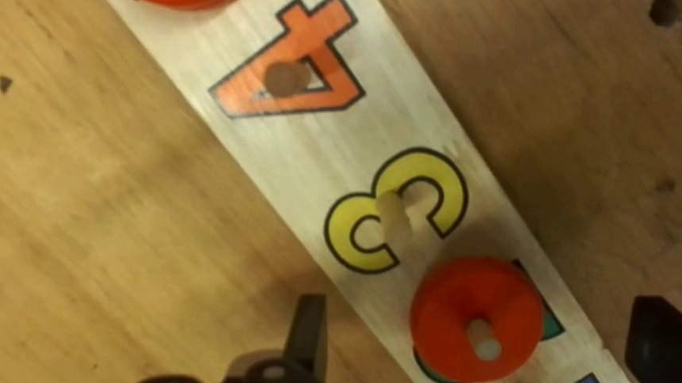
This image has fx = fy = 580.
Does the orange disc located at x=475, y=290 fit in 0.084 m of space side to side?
Yes.
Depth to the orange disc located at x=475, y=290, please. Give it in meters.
0.158 m.
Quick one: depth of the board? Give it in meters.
0.162 m.
